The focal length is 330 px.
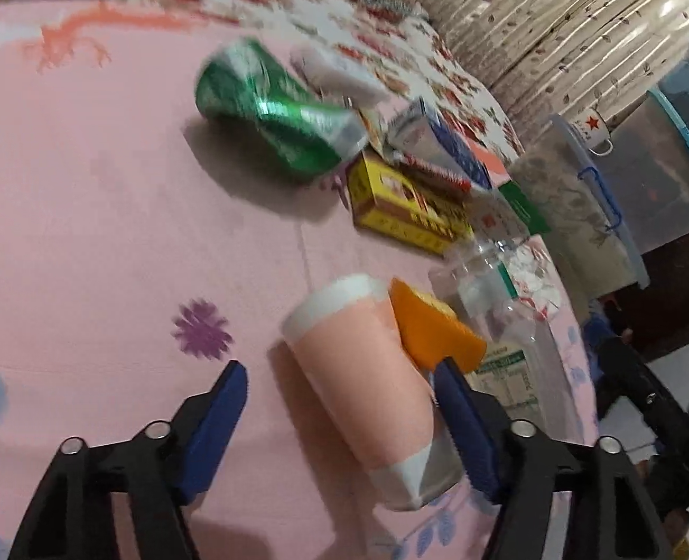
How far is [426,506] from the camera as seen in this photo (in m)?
0.153

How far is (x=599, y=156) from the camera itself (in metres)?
0.575

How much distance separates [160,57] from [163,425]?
0.272 metres

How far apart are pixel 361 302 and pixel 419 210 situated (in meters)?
0.136

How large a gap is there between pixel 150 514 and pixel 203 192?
6.08 inches

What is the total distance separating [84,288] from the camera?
10.4 cm

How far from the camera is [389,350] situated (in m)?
0.113

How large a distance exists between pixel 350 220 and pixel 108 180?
153 millimetres

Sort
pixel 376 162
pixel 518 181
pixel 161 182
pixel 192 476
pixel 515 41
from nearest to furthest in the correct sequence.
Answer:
1. pixel 192 476
2. pixel 161 182
3. pixel 376 162
4. pixel 518 181
5. pixel 515 41

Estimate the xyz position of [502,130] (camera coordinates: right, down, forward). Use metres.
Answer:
(0.621, -0.591, 1.077)

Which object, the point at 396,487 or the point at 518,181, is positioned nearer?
the point at 396,487

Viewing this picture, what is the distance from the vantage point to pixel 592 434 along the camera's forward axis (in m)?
0.356

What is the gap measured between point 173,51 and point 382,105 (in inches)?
10.63

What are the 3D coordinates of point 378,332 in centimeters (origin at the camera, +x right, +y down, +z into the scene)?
(1.2, 1.9, 11.5)

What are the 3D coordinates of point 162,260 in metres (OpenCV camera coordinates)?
(-0.083, -0.009, 0.131)

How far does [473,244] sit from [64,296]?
0.243 meters

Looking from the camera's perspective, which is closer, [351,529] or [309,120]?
[351,529]

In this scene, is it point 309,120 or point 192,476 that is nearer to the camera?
point 192,476

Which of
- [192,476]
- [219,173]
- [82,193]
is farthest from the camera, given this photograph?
[219,173]

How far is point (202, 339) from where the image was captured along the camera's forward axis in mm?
128

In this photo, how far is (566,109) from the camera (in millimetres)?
1004

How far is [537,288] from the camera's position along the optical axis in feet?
0.819

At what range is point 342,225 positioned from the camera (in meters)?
0.211
